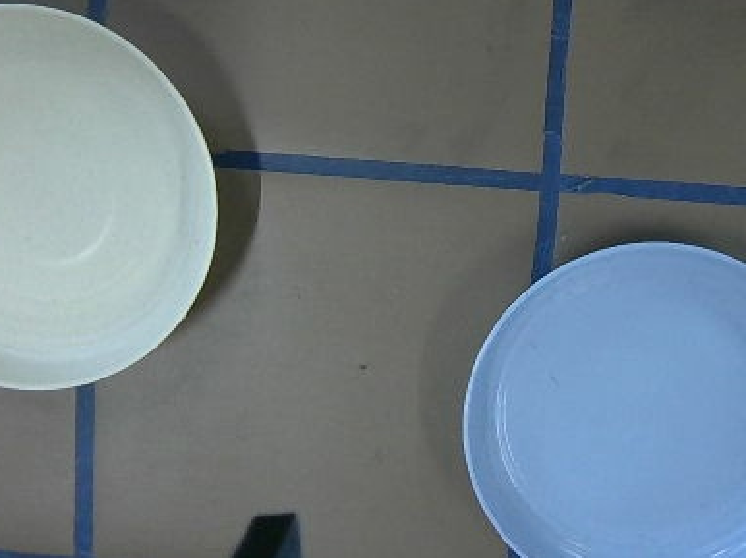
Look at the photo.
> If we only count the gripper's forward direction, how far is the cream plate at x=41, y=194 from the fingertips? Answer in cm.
about 32.2 cm
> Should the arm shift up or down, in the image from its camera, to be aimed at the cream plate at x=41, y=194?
up
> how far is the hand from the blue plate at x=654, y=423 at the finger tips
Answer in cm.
about 34.7 cm
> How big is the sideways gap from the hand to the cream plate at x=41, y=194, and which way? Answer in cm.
left: 25.8 cm
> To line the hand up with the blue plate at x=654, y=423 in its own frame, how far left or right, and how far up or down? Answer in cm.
right: 7.0 cm / down: 9.8 cm
